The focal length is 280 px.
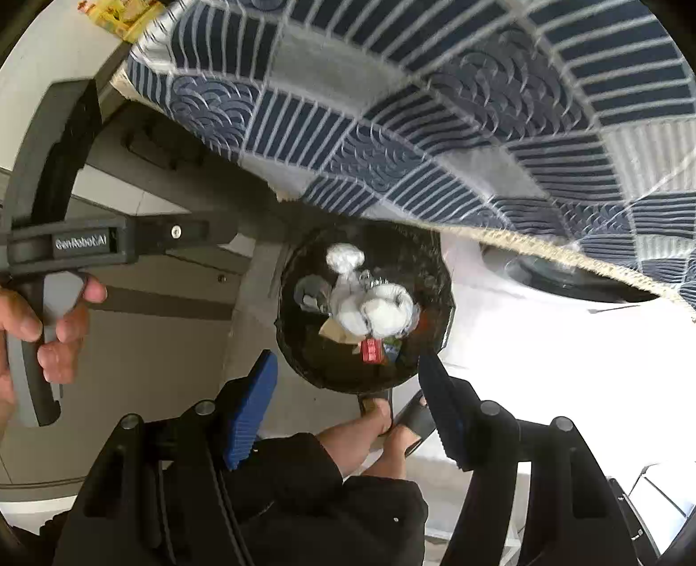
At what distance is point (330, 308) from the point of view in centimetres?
40.4

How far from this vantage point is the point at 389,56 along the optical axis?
102 mm

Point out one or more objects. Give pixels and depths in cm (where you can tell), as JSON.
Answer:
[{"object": "yellow packet", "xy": [121, 13]}, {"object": "tissues", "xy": [375, 310], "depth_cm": 35.0}]

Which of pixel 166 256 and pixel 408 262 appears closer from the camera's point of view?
pixel 408 262

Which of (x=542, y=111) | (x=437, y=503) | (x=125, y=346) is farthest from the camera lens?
(x=437, y=503)

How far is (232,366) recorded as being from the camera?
3.453ft

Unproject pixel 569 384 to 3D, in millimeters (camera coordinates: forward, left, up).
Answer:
(637, -734, -329)

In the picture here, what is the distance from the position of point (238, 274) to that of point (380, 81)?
1026 mm

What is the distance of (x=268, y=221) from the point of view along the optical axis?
3.534 ft

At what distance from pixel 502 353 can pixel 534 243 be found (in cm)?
61.3

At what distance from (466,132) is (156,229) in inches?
7.35

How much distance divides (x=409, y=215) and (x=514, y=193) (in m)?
0.118

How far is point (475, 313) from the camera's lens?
0.793m

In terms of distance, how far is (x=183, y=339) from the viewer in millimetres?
839

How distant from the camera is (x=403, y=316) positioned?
14.31 inches

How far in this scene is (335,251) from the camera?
1.369ft

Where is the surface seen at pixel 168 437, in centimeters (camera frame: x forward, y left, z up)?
(6.5, 5.9, -5.1)

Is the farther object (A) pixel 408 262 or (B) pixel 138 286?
(B) pixel 138 286
